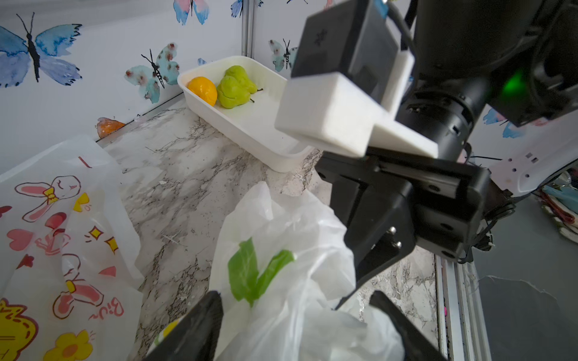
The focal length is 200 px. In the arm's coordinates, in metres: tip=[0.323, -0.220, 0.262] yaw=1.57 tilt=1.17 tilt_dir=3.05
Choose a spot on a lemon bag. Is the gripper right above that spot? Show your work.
Lemon bag: pixel (281, 250)
Going straight down, the gripper lands at: (291, 298)
Error right in the picture ≈ -0.009 m
Error up in the picture ≈ 0.012 m
Picture right, in the arm's axes = (cos(yaw), sin(yaw)) = (cos(1.57), sin(1.57)) = (0.001, 1.000)
Picture up, in the arm's axes = (-sin(yaw), cos(yaw)) = (-1.000, 0.001)
Move = error right * picture right + error up * picture up = -0.009 * (0.001, 1.000) + 0.012 * (-1.000, 0.001) = (-0.012, -0.009) m
Target = tip + move = (0.323, -0.220) + (-0.012, -0.009) = (0.311, -0.229) m
Distance to move = sqrt((-0.012)^2 + (-0.009)^2) = 0.015 m
Lined up (within 0.02 m)? 0.015 < 0.02, so yes
